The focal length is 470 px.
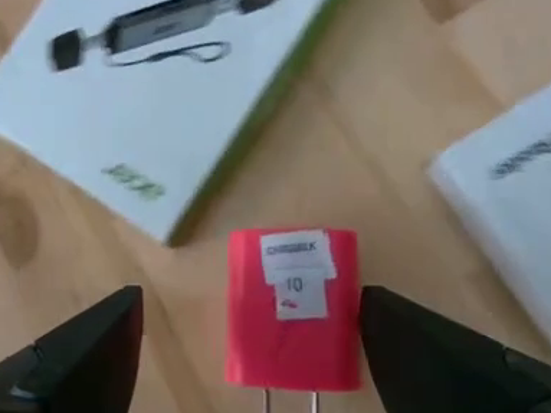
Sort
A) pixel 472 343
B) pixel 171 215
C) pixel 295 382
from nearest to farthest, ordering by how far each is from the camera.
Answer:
pixel 472 343 < pixel 295 382 < pixel 171 215

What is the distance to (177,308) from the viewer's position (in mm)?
142

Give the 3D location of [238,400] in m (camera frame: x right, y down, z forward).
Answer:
(-0.011, 0.058, 0.135)

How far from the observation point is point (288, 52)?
0.464 feet

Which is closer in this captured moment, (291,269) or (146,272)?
(291,269)

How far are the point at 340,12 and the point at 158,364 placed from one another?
128mm

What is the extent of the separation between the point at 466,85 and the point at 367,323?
0.088 m

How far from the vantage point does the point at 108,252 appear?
147mm

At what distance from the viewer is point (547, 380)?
6.6 cm

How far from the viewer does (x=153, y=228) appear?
5.30 inches

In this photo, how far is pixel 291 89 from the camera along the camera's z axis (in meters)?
0.155

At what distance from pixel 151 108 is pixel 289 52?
0.147 ft

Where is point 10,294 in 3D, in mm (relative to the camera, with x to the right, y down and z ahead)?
(-89, 29, 146)

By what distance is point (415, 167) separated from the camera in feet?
0.484

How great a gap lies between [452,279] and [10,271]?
0.140 m

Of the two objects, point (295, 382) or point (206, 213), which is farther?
point (206, 213)

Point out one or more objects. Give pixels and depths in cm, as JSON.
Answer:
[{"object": "pink charger", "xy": [295, 310], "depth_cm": 10.8}]

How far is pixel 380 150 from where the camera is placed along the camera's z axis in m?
0.149
